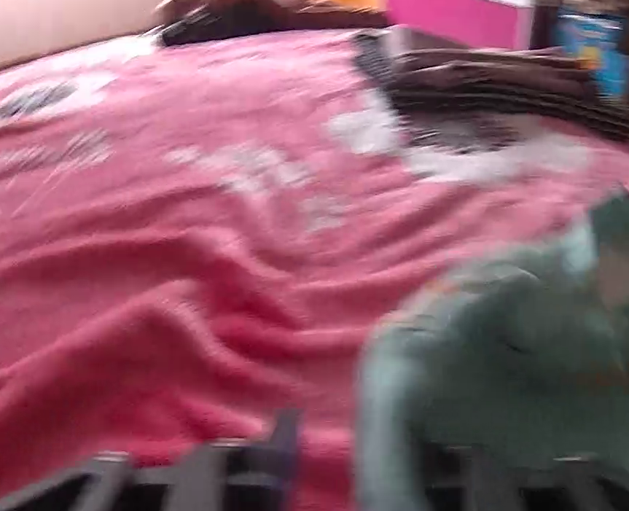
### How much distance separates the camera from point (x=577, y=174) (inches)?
Approximately 15.1 in.

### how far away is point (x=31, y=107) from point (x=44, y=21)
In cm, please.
~278.9 cm

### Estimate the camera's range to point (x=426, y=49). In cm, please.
Roughly 52.5 cm from the viewpoint.

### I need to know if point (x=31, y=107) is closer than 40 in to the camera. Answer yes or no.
Yes.

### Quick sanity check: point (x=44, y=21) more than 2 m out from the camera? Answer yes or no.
Yes.

